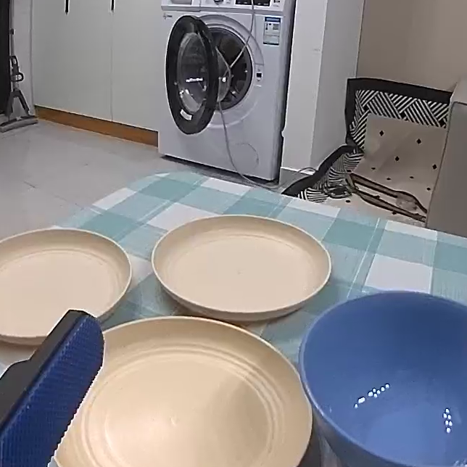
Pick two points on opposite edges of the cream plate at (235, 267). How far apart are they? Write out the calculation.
Actual size ~ 19.4 cm
Opposite edges: (154, 269), (330, 269)
Size in pixels = 330 - 154 = 176 px
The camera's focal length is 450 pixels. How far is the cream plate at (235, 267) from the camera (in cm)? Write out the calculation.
Distance from the camera = focal length * actual size / size in pixels = 450 * 19.4 / 176 = 49.6 cm
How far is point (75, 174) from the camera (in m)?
1.823
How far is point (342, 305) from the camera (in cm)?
32.3
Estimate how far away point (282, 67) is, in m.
1.710
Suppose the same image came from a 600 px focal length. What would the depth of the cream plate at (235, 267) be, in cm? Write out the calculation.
Distance from the camera = focal length * actual size / size in pixels = 600 * 19.4 / 176 = 66.1 cm
